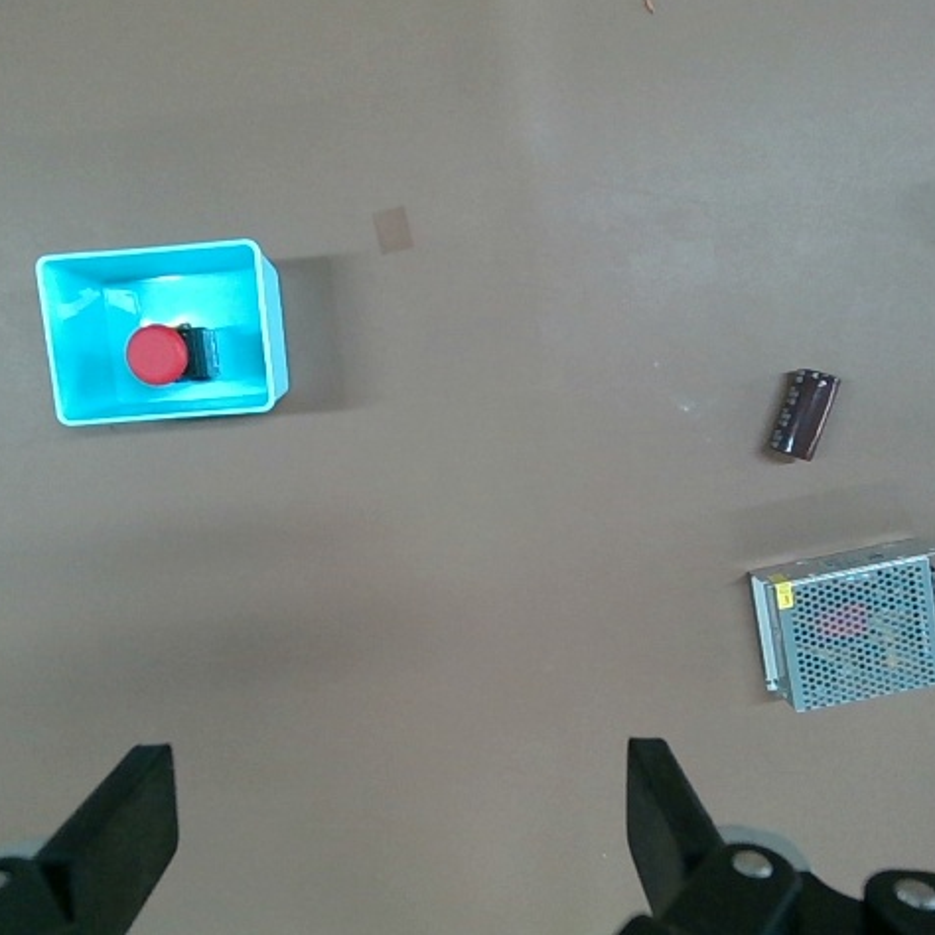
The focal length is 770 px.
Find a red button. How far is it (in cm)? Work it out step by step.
Pixel: (156, 348)
Opposite edges: (127, 355), (188, 355)
Apparent size = 188 - 127 = 61 px
Actual size ≈ 3.8 cm
Distance = focal length * actual size / apparent size = 770 * 3.8 / 61 = 48.0 cm
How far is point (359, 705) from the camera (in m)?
0.59
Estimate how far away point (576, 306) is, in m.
0.55
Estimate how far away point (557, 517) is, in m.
0.57
